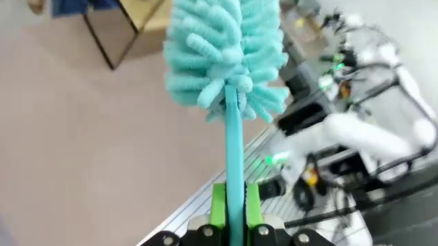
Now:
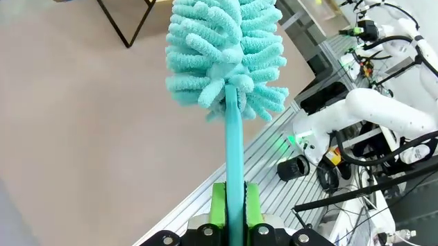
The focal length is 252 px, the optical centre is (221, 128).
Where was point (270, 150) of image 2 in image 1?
[248, 170]
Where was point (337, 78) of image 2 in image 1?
[314, 99]
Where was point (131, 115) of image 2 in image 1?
[115, 137]
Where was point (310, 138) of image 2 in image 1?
[287, 158]
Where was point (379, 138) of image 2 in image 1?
[355, 157]
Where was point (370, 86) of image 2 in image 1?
[347, 107]
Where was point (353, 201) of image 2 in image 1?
[329, 219]
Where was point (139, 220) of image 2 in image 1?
[123, 240]
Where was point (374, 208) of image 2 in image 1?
[351, 225]
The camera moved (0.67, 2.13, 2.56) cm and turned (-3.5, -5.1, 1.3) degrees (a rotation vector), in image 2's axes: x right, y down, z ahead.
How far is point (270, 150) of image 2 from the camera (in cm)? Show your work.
Match in image 1: (248, 170)
Lens distortion: small
Corrected for the turn = (248, 170) rotated by (3.5, 5.1, -1.3) degrees = (271, 154)
Shift in y = 154 - 150 = 4 px, too small to triangulate
Depth by eye: about 96.9 cm
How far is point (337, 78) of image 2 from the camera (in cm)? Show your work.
Match in image 1: (314, 99)
Lens distortion: too large to triangulate
Depth by eye: about 193.7 cm
